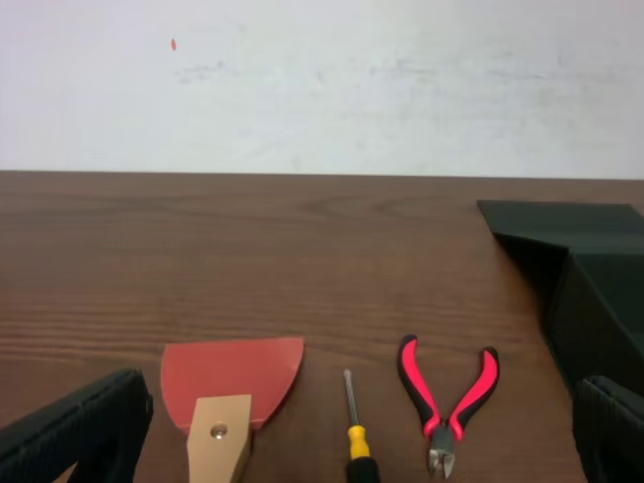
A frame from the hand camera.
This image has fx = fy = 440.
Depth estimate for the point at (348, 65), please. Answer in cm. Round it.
Approx. 60 centimeters.

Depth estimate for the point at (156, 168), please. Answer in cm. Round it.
Approx. 68 centimeters.

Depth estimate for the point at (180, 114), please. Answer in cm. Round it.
Approx. 64 centimeters.

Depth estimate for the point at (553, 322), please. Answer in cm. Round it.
Approx. 33 centimeters.

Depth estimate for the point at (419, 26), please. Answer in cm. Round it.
Approx. 57 centimeters.

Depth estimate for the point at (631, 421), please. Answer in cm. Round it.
Approx. 7 centimeters.

